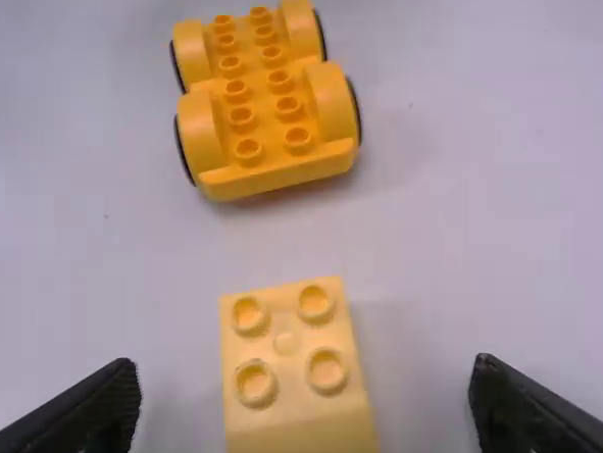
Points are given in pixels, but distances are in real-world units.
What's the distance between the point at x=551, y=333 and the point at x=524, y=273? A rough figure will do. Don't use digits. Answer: Two centimetres.
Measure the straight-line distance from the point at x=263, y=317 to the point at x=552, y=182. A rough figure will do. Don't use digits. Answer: Eleven centimetres.
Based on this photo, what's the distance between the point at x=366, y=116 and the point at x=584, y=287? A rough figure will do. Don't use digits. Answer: Ten centimetres.
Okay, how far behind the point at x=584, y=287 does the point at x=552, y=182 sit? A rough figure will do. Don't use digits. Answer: Two centimetres.
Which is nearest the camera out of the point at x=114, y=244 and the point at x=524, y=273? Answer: The point at x=524, y=273.
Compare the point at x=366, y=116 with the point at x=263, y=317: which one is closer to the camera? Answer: The point at x=263, y=317.
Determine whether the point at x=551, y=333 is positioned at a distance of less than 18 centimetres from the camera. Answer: Yes.
